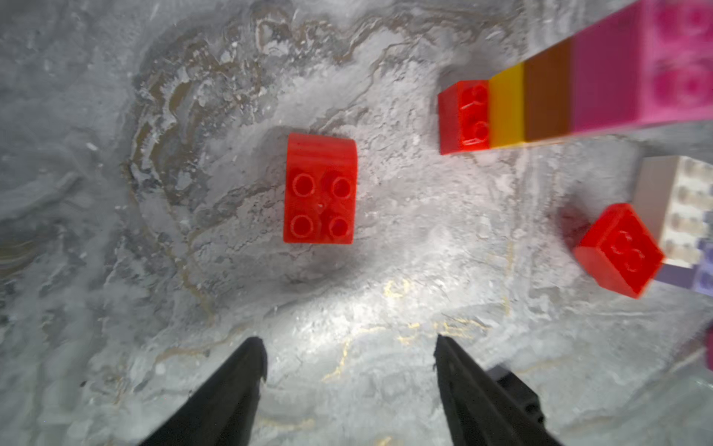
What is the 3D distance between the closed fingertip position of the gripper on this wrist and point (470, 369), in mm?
42

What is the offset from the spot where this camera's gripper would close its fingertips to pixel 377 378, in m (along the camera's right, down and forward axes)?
(0.016, 0.042, 0.051)

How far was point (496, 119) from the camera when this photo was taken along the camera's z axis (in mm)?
117

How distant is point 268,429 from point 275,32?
7.55 inches

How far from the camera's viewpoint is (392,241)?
0.457ft

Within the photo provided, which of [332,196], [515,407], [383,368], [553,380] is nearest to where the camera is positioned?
[515,407]

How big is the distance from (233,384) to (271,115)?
103 millimetres

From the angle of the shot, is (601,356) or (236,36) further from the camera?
(601,356)

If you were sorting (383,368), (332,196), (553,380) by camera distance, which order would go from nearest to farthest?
(332,196) < (383,368) < (553,380)

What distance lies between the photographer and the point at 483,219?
15.0cm

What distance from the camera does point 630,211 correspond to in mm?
144

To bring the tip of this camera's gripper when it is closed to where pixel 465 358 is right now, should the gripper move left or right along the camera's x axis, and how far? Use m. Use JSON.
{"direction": "right", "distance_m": 0.037}

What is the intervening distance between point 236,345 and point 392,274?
8.9cm

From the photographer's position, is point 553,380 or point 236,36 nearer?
point 236,36

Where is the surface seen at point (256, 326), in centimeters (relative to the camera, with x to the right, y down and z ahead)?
(-4.9, 5.6, 12.9)

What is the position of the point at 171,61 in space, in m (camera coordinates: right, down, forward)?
(-0.079, -0.062, 0.110)

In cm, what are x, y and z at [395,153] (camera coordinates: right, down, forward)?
(2.4, -2.9, 13.5)

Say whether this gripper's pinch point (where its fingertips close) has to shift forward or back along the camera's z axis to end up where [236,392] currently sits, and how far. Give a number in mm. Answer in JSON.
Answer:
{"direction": "back", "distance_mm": 19}

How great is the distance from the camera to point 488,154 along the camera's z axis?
0.146m

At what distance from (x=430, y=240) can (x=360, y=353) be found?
0.073 m

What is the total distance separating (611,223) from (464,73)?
0.387 ft

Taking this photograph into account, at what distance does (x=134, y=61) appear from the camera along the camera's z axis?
107mm

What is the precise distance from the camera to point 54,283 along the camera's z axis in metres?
0.109

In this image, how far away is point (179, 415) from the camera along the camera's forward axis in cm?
6.2

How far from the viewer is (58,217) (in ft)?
0.351

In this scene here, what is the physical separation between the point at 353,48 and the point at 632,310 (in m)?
0.257

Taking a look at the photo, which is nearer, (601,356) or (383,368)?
(383,368)
